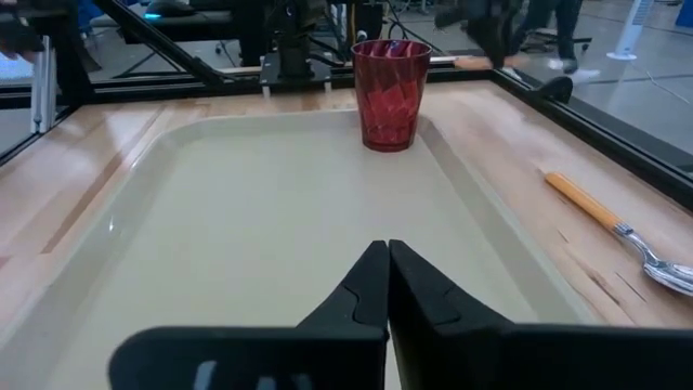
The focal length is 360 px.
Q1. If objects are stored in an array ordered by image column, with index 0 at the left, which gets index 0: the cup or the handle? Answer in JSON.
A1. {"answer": "the cup"}

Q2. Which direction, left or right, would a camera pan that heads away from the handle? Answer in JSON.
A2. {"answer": "left"}

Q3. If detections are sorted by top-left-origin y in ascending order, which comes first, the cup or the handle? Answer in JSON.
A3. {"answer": "the cup"}

